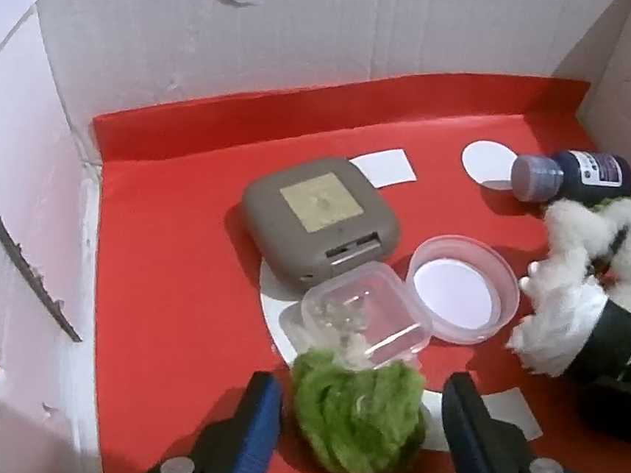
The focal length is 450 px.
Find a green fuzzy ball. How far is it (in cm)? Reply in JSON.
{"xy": [361, 421], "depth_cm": 10.7}
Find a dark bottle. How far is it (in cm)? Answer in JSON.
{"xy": [570, 176], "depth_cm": 17.7}
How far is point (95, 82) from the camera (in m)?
0.14
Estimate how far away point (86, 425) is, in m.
0.12
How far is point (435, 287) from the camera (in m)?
0.16
